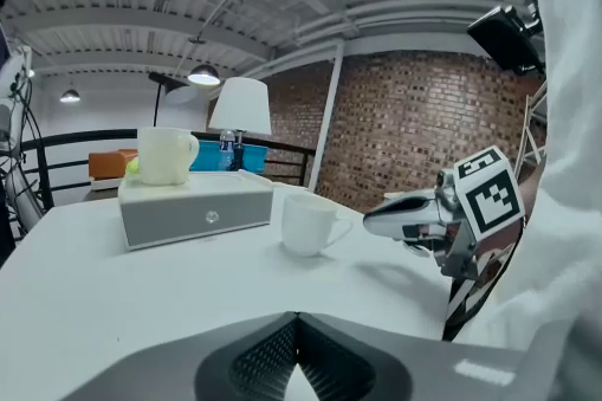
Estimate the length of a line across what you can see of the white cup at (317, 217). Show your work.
Actual size ≈ 8.8 cm
Edges: (317, 196), (317, 253)
Size in pixels = 253 − 196 = 57 px
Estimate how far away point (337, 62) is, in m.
1.820
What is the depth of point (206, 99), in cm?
423.0
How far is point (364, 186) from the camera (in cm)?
205.9
